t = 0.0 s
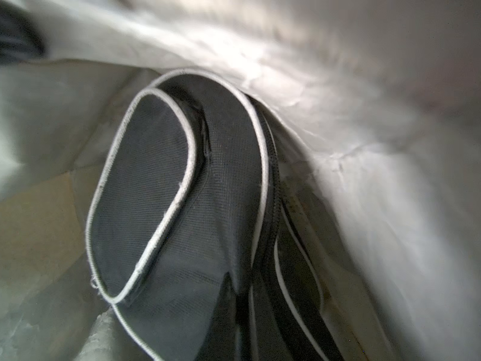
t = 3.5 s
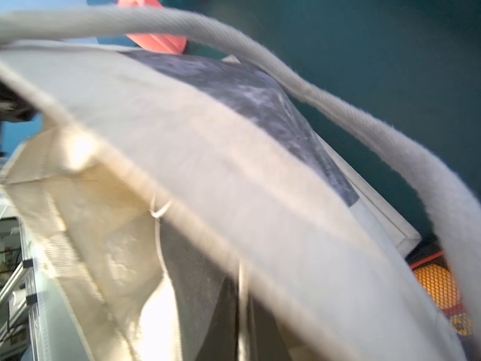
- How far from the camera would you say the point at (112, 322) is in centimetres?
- 24.8 cm.
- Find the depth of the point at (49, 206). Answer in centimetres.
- 20.8 cm.
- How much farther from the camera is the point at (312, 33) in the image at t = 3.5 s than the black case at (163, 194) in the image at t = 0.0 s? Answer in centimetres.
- 21.2 cm.
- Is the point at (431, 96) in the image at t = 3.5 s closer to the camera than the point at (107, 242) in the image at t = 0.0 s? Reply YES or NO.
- NO.
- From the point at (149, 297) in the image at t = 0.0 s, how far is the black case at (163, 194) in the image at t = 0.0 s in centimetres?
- 6.3 cm.
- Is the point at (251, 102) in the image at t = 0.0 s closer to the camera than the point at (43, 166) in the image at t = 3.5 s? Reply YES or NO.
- YES.
